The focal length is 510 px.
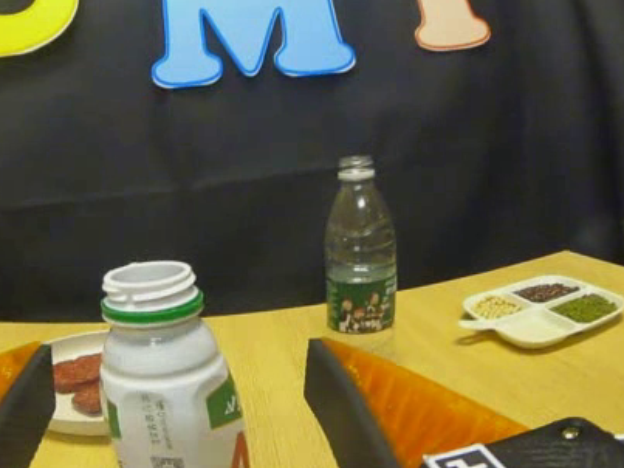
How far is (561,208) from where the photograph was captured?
902 mm

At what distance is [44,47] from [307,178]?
18.28 inches

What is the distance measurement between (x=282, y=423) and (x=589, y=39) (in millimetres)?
928

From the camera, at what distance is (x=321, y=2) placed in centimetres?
74.8

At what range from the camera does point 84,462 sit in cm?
27.8

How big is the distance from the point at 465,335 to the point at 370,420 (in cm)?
43.8

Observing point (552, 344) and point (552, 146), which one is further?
point (552, 146)

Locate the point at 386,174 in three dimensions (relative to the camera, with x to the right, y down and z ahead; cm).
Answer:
(12.2, -10.6, 81.2)

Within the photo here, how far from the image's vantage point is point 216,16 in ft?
2.301

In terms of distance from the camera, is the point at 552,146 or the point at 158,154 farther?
the point at 552,146

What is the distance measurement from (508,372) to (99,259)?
1.848 feet

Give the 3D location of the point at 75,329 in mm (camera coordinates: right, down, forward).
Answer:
(-269, 138, 544)

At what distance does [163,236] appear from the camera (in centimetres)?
71.5

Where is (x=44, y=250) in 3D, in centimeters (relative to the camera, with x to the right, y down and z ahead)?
(-38.2, 3.8, 66.5)

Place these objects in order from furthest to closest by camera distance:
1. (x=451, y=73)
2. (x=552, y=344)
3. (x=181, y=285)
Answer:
(x=451, y=73), (x=552, y=344), (x=181, y=285)

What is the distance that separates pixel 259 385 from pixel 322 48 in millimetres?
594

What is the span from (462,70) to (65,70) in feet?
2.164

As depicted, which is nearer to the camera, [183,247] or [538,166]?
[183,247]

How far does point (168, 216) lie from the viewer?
0.714m

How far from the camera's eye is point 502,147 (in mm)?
867

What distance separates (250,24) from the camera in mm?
719

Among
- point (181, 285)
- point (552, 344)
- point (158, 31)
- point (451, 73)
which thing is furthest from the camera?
point (451, 73)

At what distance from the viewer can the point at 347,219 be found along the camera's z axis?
0.401 metres
